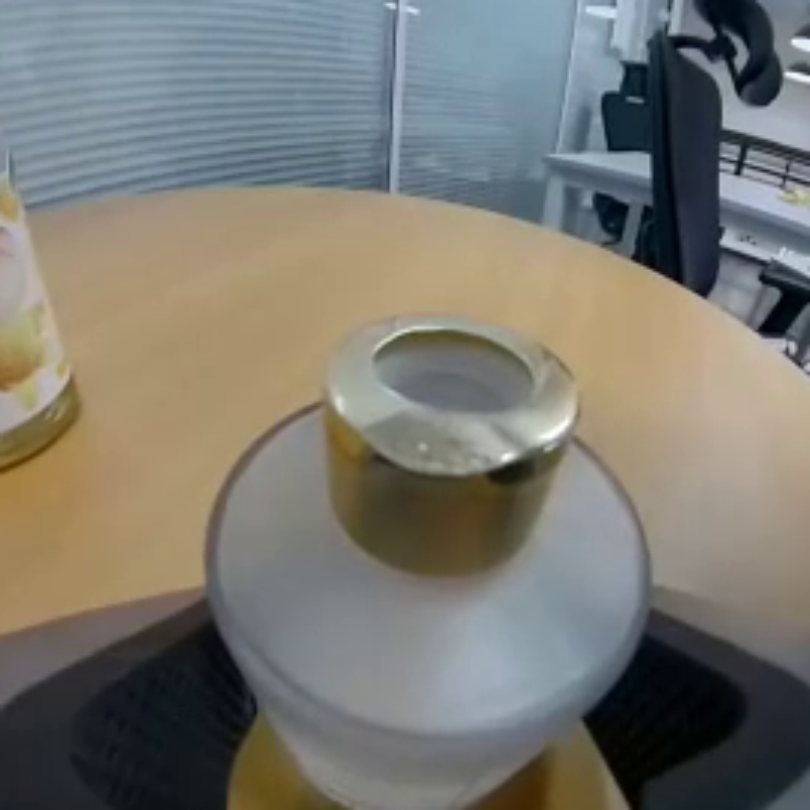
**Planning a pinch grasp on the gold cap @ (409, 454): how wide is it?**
It measures about 2.5 centimetres.

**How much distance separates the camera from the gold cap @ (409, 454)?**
I'd estimate 4.5 centimetres.

